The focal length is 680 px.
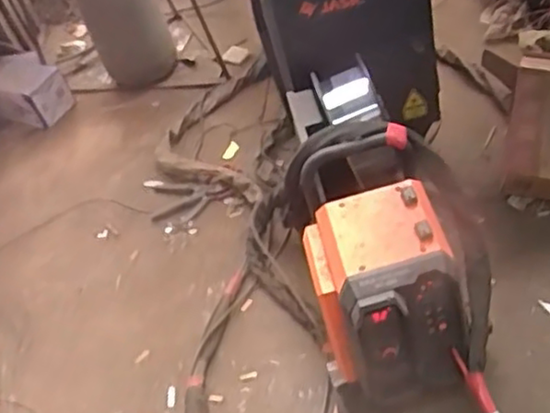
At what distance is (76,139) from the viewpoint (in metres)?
2.230

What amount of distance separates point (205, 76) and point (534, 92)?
44.67 inches

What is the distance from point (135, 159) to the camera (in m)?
2.069

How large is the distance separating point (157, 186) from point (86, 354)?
1.711ft

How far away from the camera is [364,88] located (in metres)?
1.425

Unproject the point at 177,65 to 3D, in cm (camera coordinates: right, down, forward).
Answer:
(-32.3, -48.1, 238.0)

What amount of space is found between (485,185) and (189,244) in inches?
29.95

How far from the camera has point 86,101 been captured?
2.419m

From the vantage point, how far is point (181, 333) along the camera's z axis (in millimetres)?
1587

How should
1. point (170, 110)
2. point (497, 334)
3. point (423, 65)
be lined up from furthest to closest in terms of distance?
1. point (170, 110)
2. point (423, 65)
3. point (497, 334)

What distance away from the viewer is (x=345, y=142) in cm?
121.0

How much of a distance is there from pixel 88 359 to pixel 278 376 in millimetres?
451

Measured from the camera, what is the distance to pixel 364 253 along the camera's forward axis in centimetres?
111.4

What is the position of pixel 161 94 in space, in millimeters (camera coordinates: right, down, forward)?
(-366, -375, 2336)

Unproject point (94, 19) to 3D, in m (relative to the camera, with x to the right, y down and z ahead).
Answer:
(-0.577, -0.612, 2.321)

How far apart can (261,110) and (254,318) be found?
826mm

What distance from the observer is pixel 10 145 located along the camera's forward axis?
2.306m

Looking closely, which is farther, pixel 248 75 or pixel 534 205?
pixel 248 75

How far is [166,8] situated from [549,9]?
141.2cm

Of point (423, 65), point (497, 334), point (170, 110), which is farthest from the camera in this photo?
point (170, 110)

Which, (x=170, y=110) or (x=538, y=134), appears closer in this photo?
(x=538, y=134)

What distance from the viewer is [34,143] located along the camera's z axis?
2.267 m
